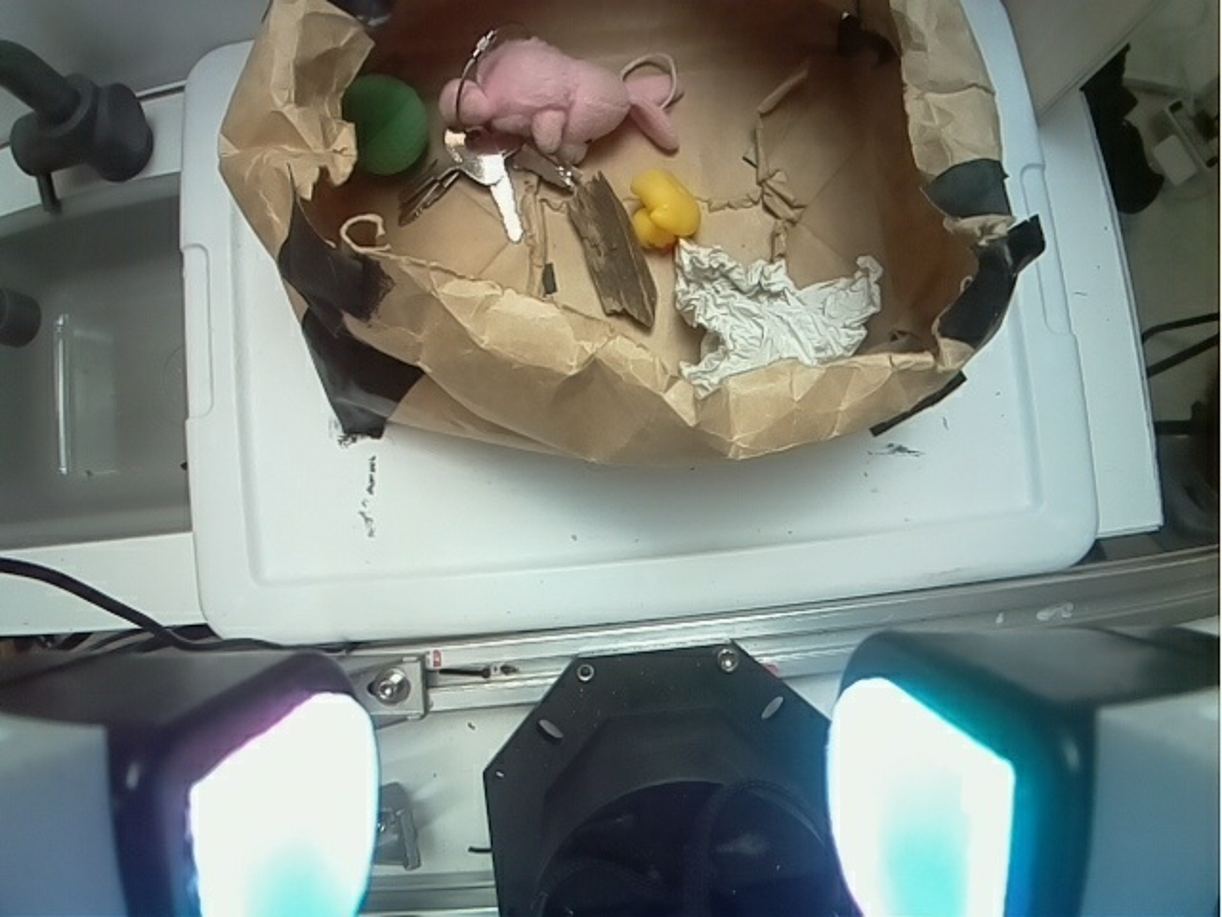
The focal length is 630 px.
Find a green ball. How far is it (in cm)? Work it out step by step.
Position in the image: (388, 119)
Opposite edges: (377, 75), (397, 175)
Size in pixels = √((397 − 377)² + (175 − 75)²) = 102 px
True size ≈ 4.2 cm
Depth = focal length × true size ÷ size in pixels = 630 × 4.2 ÷ 102 = 25.9 cm
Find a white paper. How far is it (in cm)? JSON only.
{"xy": [772, 318], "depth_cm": 25.3}
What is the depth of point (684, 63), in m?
0.29
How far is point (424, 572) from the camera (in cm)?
28.3
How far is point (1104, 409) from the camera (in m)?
0.28
